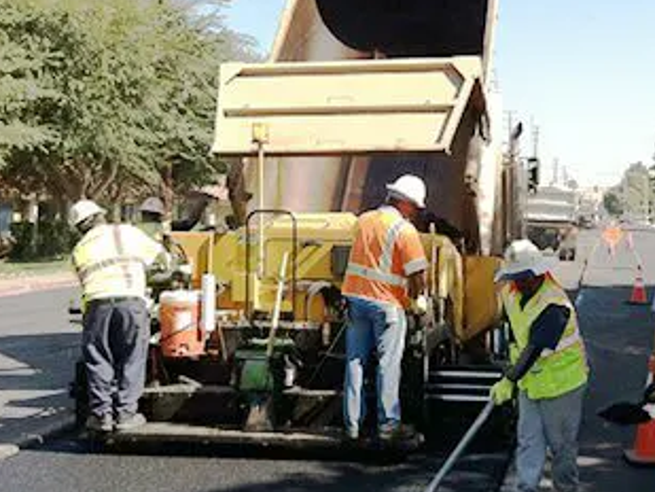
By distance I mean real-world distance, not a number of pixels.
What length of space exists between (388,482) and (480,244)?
2.60 metres

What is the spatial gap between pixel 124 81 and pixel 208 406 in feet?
85.1

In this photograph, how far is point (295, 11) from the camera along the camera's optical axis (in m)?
10.4

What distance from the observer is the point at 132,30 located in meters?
32.8

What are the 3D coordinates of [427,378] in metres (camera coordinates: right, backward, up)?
(0.64, -7.33, -0.85)

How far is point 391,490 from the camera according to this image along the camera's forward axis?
6.50 m

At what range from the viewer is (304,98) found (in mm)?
8428

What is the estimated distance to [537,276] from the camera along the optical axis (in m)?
5.69

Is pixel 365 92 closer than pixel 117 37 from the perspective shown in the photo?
Yes

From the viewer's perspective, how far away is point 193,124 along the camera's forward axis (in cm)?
3591

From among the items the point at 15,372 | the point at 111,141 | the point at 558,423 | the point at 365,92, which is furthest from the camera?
the point at 111,141

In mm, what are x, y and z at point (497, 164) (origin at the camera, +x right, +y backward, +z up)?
(1415, -9517, 683)

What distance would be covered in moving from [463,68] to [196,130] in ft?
92.0

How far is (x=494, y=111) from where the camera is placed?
9.45 m

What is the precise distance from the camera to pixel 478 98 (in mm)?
8559

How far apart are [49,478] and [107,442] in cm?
51

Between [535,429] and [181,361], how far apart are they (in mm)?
2985

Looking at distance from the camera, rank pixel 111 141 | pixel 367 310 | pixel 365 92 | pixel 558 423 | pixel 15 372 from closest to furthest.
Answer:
pixel 558 423, pixel 367 310, pixel 365 92, pixel 15 372, pixel 111 141

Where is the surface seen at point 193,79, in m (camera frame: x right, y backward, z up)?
(-4.04, -35.54, 5.06)

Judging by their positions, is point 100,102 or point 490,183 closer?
point 490,183

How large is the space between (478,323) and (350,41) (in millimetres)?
3590

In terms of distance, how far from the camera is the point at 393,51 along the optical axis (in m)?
11.1
